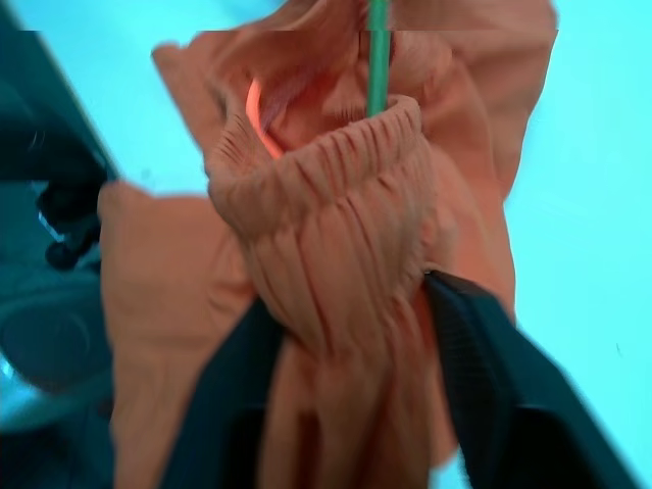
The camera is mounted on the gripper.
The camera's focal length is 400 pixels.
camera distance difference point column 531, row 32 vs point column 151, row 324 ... 4.4 cm
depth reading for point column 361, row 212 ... 7.5 cm
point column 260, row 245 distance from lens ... 7.1 cm
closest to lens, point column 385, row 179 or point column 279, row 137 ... point column 385, row 179
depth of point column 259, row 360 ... 6.4 cm
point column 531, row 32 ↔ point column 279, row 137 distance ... 13.7 cm
